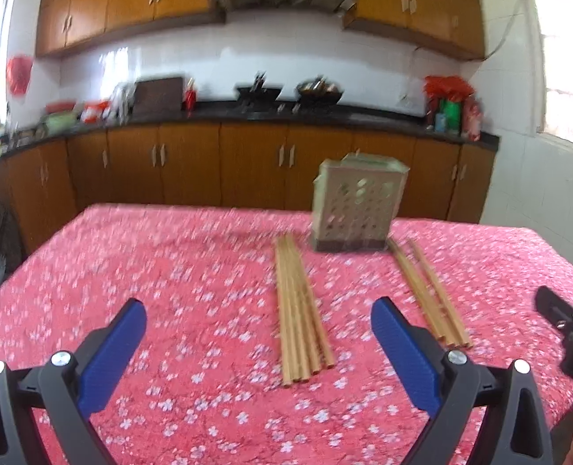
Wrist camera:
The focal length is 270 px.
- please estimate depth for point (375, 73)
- 1.78 m
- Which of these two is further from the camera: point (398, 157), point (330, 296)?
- point (398, 157)
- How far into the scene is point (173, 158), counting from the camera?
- 1.47 m
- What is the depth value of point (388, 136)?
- 1.47 m
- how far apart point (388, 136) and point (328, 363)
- 1.53 m
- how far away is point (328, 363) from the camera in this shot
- 0.23 m
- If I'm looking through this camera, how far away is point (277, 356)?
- 0.24 m
